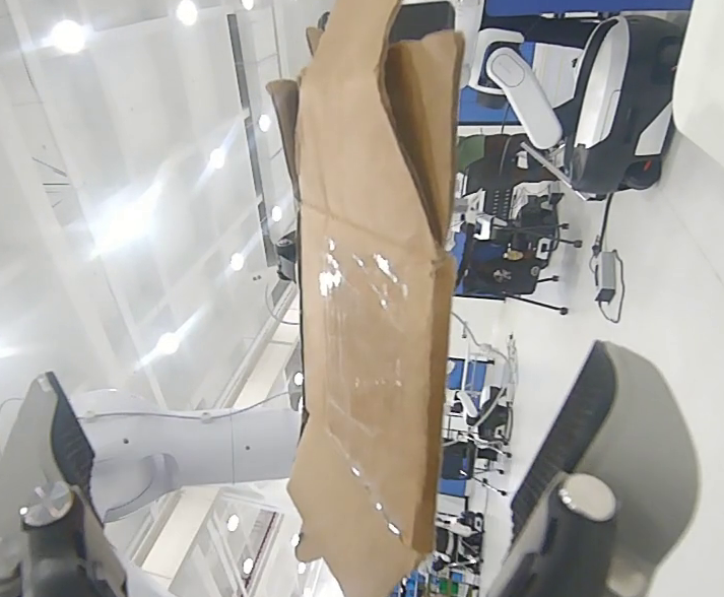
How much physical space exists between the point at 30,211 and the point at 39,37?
1.45 meters

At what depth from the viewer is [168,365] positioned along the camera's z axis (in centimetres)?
543.3

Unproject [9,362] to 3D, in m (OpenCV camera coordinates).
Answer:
(-2.918, 0.511, 3.647)

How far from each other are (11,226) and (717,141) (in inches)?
178.27

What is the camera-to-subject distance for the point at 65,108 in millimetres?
4048

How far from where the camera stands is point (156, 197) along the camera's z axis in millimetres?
5134

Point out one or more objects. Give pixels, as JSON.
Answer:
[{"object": "carton", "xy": [371, 287]}]

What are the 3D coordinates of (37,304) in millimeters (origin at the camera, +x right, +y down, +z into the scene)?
(-2782, 14, 3867)

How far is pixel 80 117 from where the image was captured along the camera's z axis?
13.776 ft

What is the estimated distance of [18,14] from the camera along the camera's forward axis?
359.6 cm

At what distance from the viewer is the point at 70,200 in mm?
4230

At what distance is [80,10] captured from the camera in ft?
13.55

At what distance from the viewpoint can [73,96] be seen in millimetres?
4109
